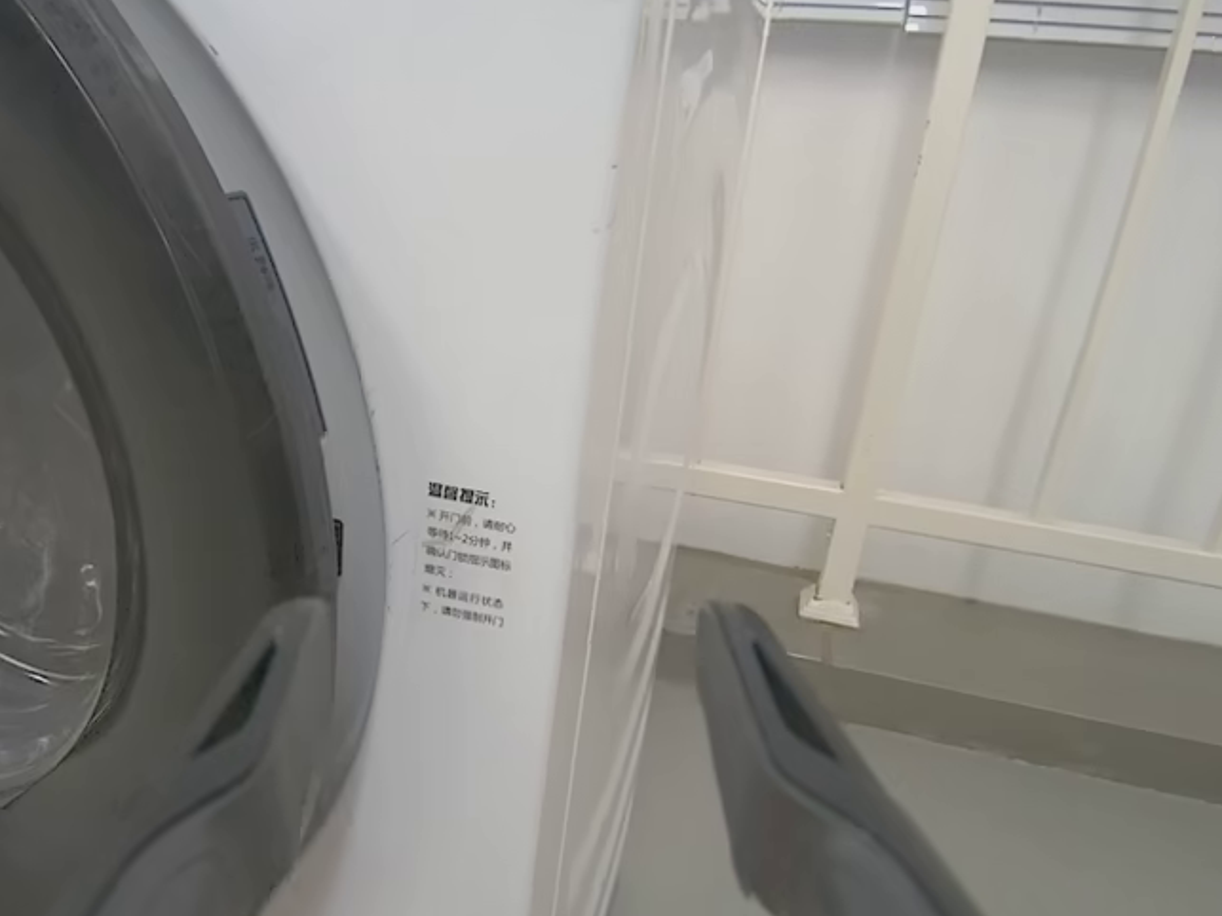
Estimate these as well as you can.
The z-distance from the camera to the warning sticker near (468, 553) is 29.9 cm.
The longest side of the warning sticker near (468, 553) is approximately 4.7 cm.
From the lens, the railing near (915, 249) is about 95.0 cm away.
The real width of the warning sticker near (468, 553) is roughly 3.2 cm.
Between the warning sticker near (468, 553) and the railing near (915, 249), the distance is 83.3 cm.
